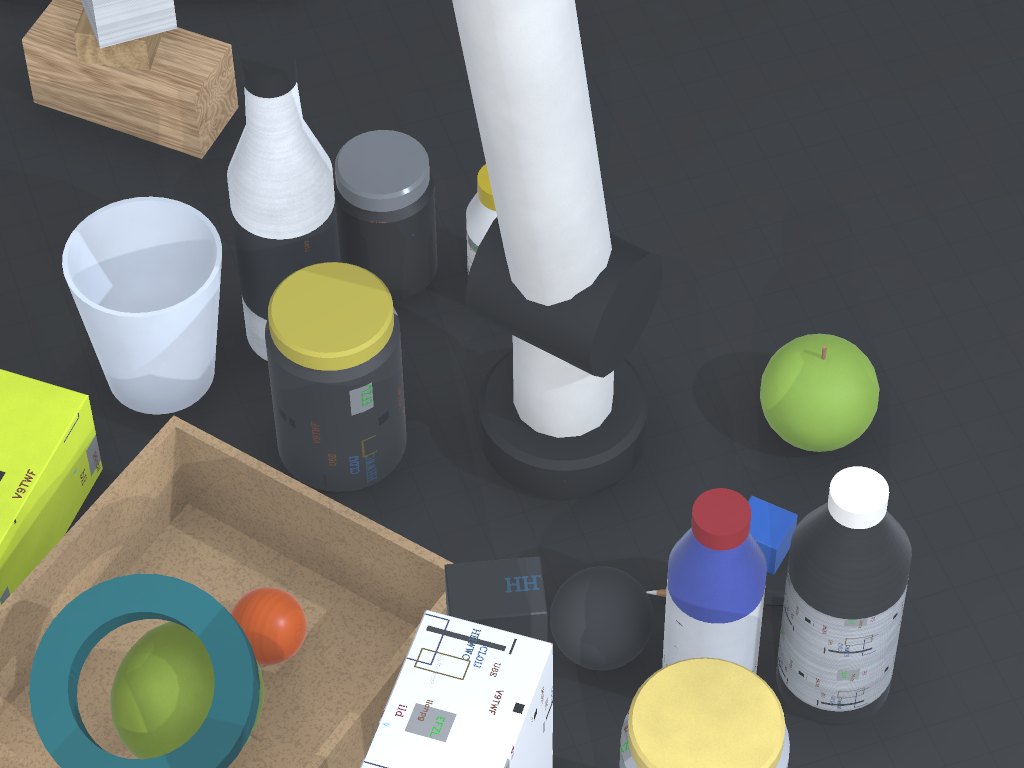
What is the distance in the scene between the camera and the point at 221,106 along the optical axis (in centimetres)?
187.1

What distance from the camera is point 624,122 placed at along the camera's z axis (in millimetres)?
1886

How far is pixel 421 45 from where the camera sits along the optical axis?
1.93 meters

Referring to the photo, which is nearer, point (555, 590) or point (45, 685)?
point (45, 685)

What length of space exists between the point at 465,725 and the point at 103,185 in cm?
63.6

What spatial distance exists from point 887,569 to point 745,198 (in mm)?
401

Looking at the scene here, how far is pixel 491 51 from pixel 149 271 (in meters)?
0.42

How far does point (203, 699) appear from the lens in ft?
5.00

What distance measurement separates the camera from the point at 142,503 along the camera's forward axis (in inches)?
64.76

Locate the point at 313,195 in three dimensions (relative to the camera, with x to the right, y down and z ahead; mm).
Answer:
(-112, -106, 1658)

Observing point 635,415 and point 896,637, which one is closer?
point 896,637

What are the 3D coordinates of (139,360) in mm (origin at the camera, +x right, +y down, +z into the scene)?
(-214, -13, 1689)

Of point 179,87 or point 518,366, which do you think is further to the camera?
point 179,87

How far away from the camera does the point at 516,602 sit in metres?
1.44

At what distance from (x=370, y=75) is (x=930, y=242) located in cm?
38.0

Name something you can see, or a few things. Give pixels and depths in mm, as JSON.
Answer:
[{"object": "jar", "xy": [387, 210], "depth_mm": 1725}, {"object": "block", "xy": [130, 97], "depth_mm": 1853}]

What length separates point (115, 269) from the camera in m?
1.73

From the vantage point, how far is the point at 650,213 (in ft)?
6.03
